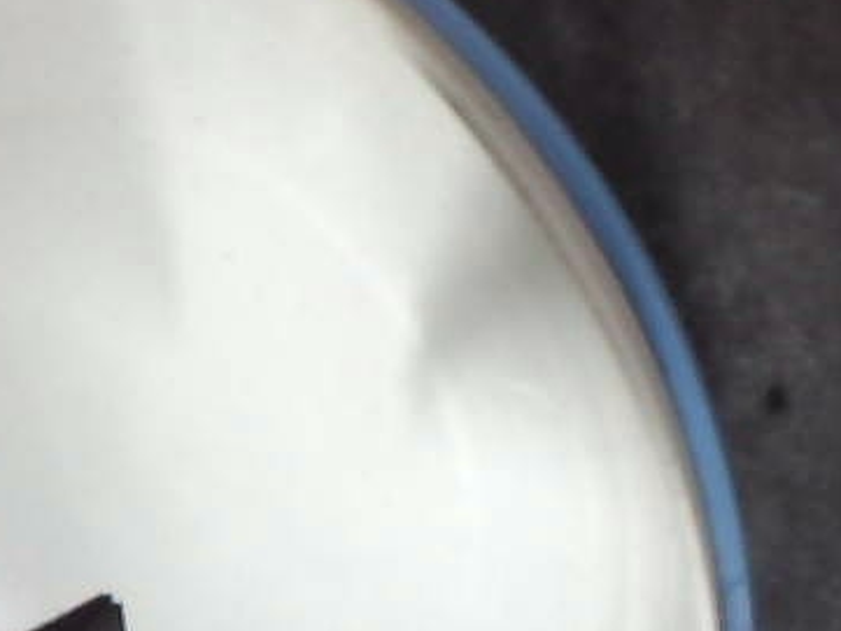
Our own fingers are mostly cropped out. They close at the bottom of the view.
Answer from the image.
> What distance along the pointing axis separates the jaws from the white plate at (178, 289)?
Roughly 0.059 meters.
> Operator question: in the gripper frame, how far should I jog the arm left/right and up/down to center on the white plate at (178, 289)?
0.054 meters to the left and 0.023 meters up.
